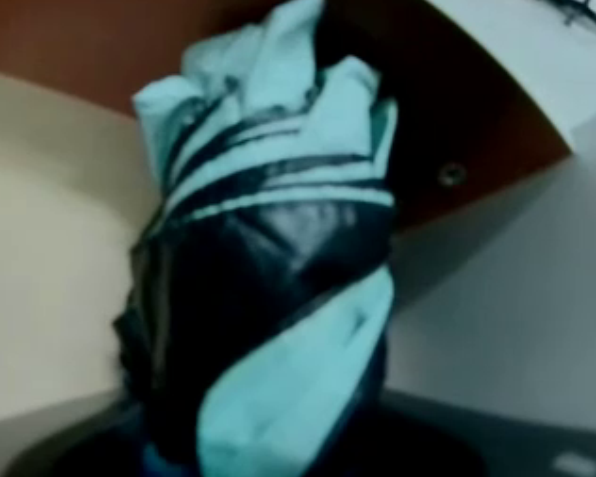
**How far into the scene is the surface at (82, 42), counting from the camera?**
7.4cm

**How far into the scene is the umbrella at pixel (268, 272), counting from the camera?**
6.0cm

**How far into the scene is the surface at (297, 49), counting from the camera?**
7.1cm

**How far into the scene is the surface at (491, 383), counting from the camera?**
9.3cm

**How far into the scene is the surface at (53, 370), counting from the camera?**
7.3cm

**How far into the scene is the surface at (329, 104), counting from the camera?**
7.1cm

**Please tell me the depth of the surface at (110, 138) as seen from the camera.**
10.3cm

